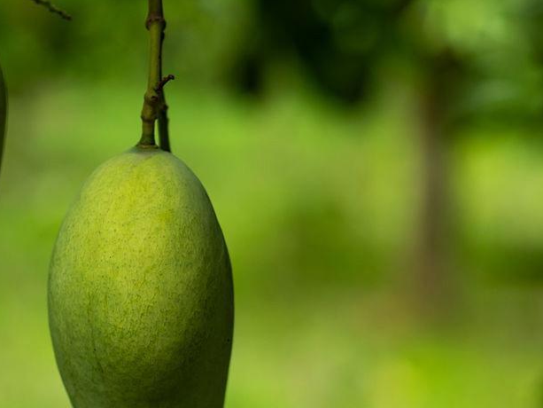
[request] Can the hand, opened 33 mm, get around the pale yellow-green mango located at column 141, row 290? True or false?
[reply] false
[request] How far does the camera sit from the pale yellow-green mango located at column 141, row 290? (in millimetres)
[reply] 601 mm
